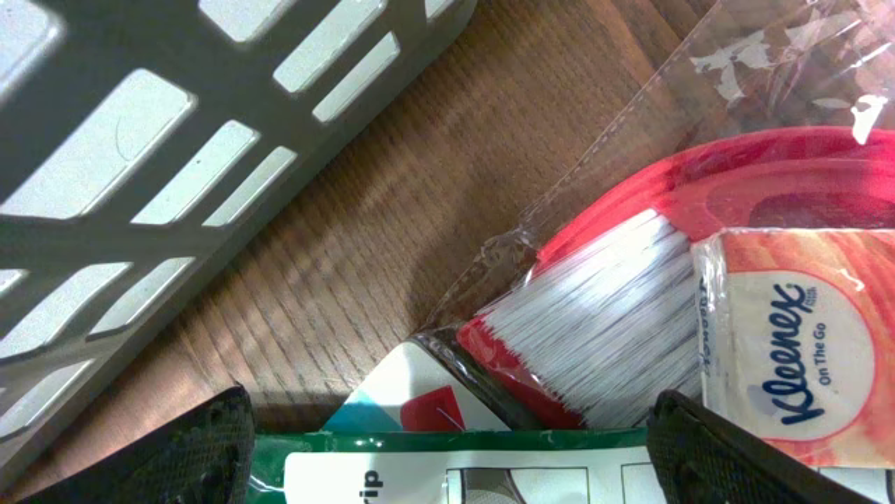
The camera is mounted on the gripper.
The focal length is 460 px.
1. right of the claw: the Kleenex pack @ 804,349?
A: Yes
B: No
A
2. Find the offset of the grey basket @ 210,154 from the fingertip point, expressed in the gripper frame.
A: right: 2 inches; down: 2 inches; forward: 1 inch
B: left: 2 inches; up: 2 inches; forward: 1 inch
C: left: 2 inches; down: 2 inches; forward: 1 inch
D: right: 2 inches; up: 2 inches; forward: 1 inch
B
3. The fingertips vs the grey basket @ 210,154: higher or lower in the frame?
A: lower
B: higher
A
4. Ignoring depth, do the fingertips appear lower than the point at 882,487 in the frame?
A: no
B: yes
A
